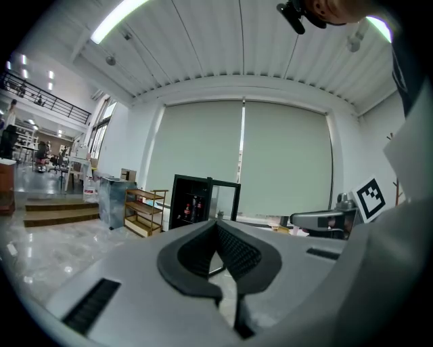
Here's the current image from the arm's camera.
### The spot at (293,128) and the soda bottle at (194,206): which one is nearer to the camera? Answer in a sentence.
The soda bottle at (194,206) sits closer.

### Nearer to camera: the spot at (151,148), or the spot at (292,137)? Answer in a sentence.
I'd say the spot at (292,137).

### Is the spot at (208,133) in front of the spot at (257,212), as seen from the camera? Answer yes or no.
no

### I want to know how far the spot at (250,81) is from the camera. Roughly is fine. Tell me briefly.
1.4 m.

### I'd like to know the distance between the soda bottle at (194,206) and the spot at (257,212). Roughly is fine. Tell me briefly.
Approximately 0.9 m.

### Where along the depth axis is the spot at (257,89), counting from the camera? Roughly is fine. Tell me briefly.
Roughly 1.4 m.

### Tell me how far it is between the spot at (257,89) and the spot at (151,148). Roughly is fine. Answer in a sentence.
It comes to 2.4 m.

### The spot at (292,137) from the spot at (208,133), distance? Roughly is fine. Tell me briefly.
~1.4 m

